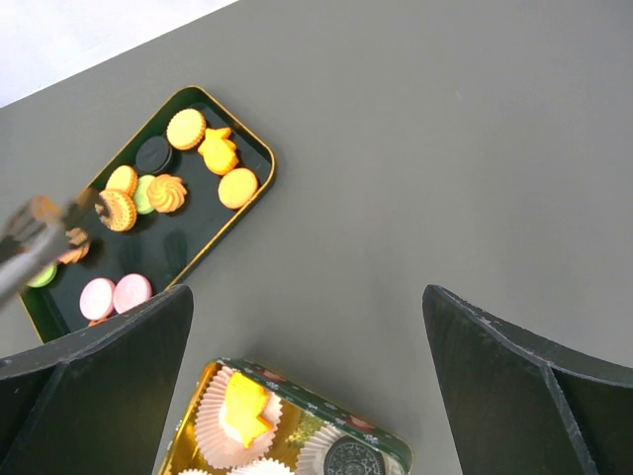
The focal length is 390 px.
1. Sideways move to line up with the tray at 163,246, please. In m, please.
Left: 0.160 m.
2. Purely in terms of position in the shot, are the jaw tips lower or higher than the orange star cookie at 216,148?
Lower.
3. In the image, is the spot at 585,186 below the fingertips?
Nope.
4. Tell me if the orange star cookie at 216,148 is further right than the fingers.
Nope.
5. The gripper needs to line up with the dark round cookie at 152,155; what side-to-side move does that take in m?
Left: 0.183 m.
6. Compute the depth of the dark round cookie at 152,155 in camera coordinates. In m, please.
Approx. 0.443 m.
